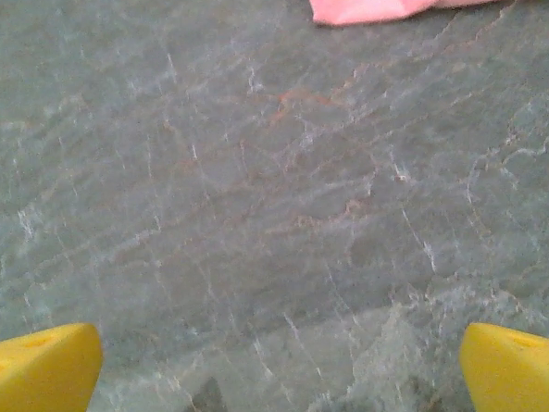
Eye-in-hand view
<question>Say which is more distant from the camera: pixel [226, 212] or pixel [7, 18]. Reply in plain English.</question>
<answer>That's pixel [7, 18].</answer>
<question>Compared with pixel [459, 169], is pixel [531, 394] farther from the camera? True or false?</question>
<answer>false</answer>
<question>Quick check: how far is pixel [459, 169] from pixel [479, 259], in centimetres? Reply in plain English.</question>
<answer>Approximately 4.5cm.</answer>
